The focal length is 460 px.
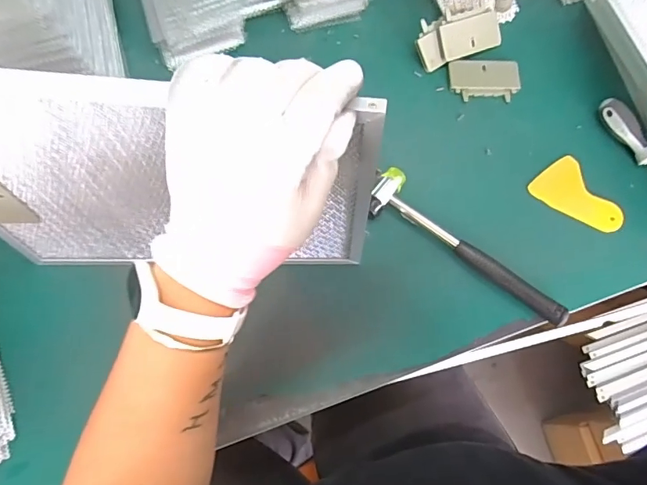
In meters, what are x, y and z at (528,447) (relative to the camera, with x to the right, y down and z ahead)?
(0.540, 0.539, 1.155)

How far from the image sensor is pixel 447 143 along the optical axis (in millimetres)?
550

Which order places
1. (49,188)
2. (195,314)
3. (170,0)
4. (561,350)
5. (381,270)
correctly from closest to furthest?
(195,314)
(49,188)
(381,270)
(170,0)
(561,350)

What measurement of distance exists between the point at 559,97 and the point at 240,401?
508 millimetres

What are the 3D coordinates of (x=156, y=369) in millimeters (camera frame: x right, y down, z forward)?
(-102, 78, 279)

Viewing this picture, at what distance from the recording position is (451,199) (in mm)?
543

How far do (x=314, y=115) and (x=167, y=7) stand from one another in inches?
16.40

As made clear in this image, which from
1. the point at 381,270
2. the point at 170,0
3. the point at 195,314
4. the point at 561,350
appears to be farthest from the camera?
the point at 561,350

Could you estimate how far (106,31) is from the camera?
55.3cm

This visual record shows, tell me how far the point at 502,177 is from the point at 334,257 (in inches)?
10.28

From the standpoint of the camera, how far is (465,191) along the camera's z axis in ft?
1.768

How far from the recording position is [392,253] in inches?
19.66

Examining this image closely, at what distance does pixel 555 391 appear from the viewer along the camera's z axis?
1.124 metres

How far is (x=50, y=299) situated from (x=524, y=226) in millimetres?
532

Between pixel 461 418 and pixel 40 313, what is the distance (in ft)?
1.653

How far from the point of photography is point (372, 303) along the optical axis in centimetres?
49.4

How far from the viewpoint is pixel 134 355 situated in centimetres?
28.3

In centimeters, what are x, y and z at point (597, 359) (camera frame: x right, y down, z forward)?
(37.9, 16.2, 61.0)

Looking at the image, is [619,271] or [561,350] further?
[561,350]

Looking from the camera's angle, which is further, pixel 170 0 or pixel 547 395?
pixel 547 395

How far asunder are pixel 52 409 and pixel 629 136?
687 millimetres

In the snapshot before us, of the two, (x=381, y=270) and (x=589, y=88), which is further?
(x=589, y=88)

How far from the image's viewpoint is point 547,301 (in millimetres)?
459
